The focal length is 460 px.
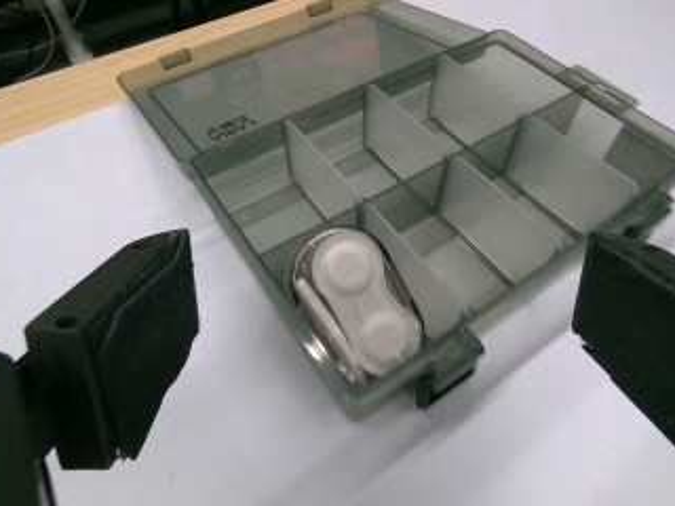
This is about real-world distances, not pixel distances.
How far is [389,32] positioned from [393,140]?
139 mm

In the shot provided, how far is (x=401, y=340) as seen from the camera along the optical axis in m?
0.153

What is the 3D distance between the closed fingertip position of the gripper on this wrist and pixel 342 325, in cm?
4.7

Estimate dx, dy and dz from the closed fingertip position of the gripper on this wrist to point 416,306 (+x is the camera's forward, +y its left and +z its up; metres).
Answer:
(0.053, -0.015, -0.012)

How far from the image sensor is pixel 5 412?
57mm

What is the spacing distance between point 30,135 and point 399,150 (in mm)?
222

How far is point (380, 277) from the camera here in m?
0.166

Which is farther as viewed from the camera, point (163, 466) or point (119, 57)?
point (119, 57)

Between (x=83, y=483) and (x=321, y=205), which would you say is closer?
(x=83, y=483)

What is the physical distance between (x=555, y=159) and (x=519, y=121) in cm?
2.5

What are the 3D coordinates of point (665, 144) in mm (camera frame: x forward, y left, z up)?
(205, -152, 50)

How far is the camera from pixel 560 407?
176mm

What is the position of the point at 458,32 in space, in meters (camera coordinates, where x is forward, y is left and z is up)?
(0.295, -0.079, 0.144)

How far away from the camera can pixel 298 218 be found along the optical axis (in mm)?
235

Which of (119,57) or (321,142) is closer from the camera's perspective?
(321,142)

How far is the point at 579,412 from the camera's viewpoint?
0.175m

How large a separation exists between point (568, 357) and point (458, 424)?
0.187 feet

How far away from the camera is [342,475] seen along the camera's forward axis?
0.539 feet

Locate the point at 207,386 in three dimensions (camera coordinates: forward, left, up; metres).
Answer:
(0.185, 0.052, -0.054)

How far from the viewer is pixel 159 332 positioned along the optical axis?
83 millimetres

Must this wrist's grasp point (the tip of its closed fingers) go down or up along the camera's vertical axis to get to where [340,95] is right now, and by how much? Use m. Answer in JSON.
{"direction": "up", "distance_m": 0.086}

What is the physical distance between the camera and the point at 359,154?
0.258 metres

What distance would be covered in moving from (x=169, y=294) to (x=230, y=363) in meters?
0.111

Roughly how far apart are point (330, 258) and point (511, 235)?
0.081 m

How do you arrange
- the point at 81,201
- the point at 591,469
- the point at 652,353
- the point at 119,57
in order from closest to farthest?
the point at 652,353 < the point at 591,469 < the point at 81,201 < the point at 119,57

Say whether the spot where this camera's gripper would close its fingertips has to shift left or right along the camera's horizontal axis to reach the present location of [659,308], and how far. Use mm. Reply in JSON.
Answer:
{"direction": "right", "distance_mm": 40}

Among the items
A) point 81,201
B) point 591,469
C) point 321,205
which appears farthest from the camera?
point 81,201
